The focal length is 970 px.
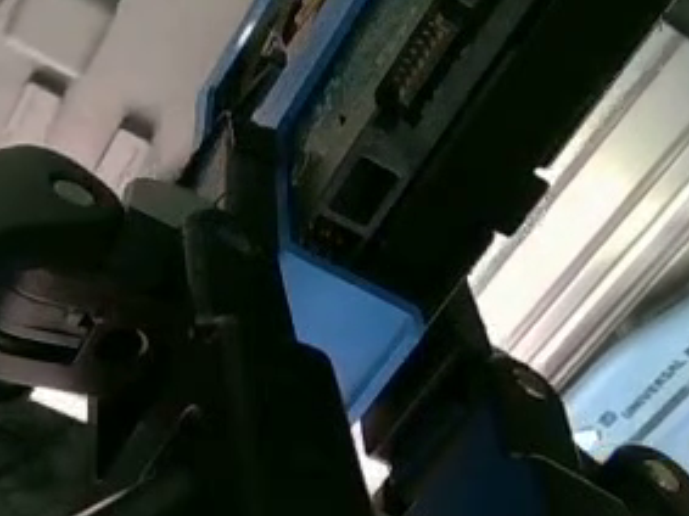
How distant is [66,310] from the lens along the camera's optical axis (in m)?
0.102

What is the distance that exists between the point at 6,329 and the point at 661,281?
502 millimetres

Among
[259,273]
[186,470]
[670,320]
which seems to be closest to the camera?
[186,470]

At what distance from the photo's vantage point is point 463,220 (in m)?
0.124

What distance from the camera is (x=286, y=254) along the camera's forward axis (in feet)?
0.386

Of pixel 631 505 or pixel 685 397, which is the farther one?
pixel 685 397

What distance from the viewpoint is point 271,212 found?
125 mm

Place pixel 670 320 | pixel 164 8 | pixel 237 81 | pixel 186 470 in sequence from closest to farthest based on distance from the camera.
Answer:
pixel 186 470, pixel 237 81, pixel 164 8, pixel 670 320

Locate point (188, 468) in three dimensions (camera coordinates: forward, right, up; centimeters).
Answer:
(8.5, -1.4, -1.9)

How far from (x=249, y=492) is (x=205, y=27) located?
40.2cm

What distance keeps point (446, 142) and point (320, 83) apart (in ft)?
0.117

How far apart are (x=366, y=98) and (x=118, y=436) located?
54 mm

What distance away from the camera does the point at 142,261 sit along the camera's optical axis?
10.9cm

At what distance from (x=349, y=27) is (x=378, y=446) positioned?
0.063 m

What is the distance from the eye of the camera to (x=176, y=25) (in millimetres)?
450

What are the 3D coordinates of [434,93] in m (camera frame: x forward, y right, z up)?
(0.121, 0.011, 0.020)

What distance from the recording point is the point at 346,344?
0.400ft

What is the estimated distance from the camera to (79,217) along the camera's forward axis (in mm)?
103

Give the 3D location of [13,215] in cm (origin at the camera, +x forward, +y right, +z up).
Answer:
(9.6, -3.4, 0.4)

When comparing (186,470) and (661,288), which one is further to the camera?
(661,288)

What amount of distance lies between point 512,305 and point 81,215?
0.468m

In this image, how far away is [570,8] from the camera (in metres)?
0.113
